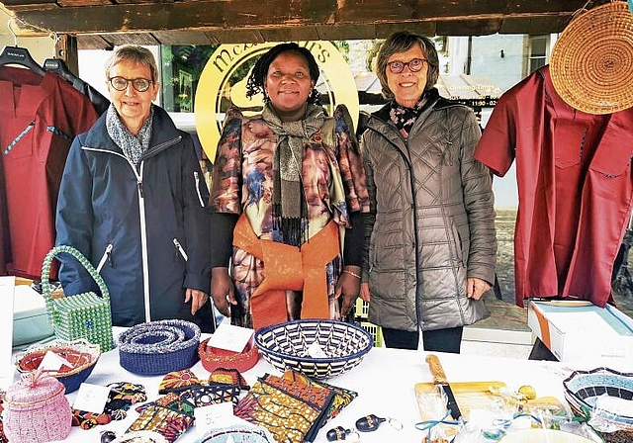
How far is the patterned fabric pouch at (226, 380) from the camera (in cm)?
130.9
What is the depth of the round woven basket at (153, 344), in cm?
143.0
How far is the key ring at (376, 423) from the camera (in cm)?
116.2
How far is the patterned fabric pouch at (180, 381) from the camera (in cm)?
130.5
